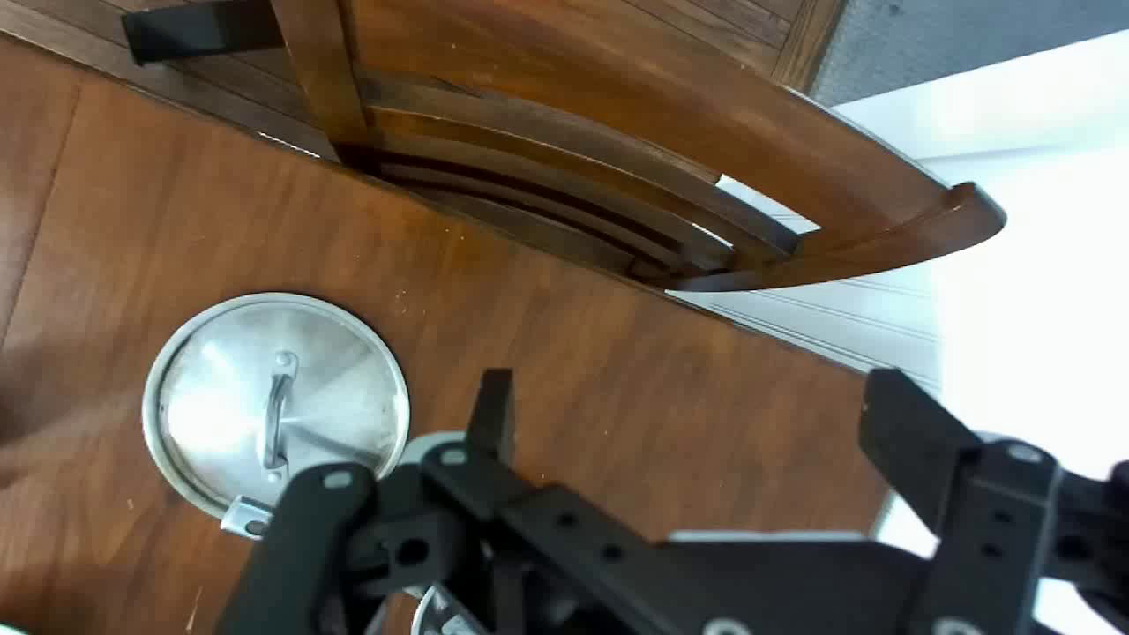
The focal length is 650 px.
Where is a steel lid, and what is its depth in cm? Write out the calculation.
Pixel: (272, 355)
Endpoints: (144, 431), (396, 363)
Size in the image = √((396 − 144)² + (431 − 363)²) = 261 px
Real size ≈ 19.3 cm
Distance from the camera = focal length × real size ÷ size in the image = 650 × 19.3 ÷ 261 = 48.1 cm
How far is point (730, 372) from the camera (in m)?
0.59
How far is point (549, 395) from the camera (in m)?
0.56
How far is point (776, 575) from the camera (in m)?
0.09
